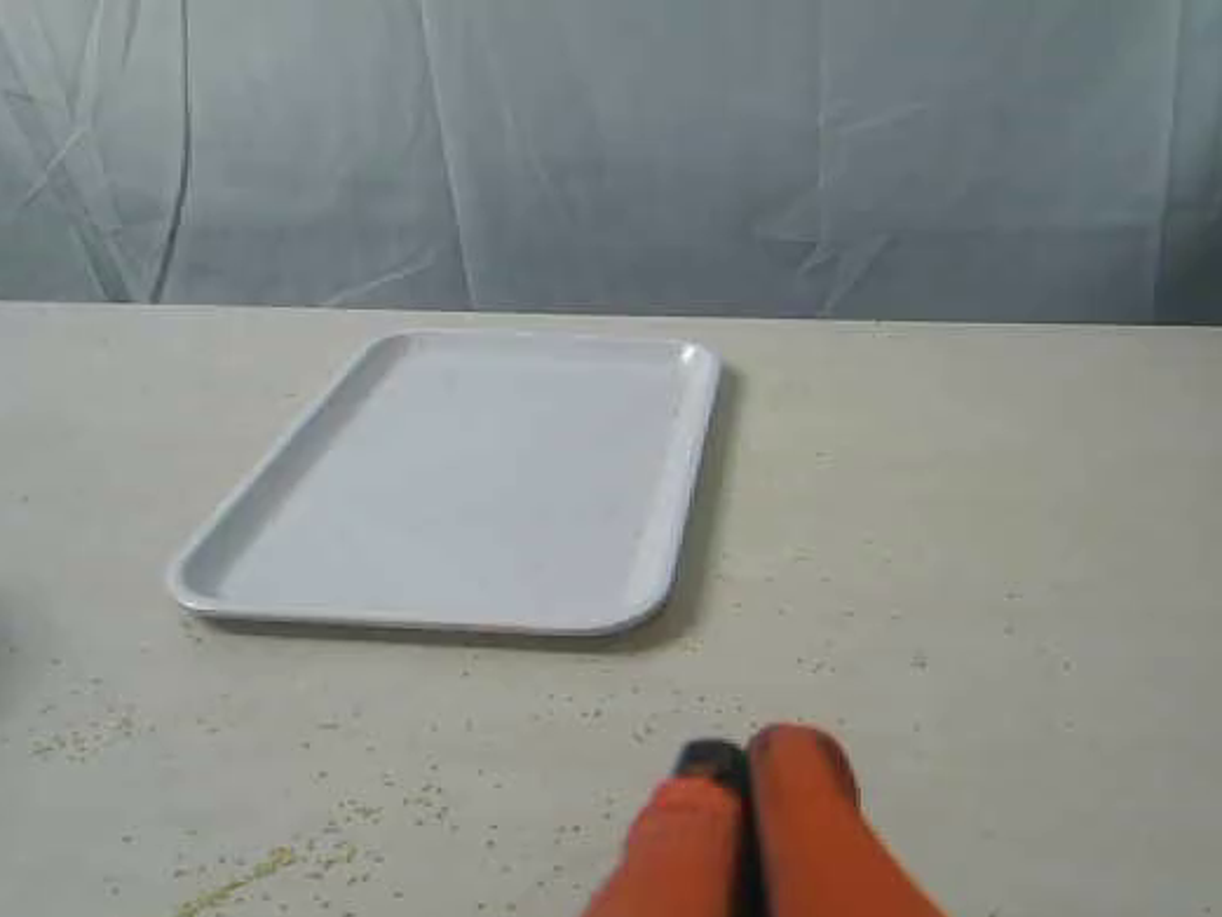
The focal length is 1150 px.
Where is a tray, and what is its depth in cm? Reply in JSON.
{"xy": [463, 481], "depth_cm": 52.1}
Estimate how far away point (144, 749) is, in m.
0.38
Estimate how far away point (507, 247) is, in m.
0.79
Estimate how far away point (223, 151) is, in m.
0.77
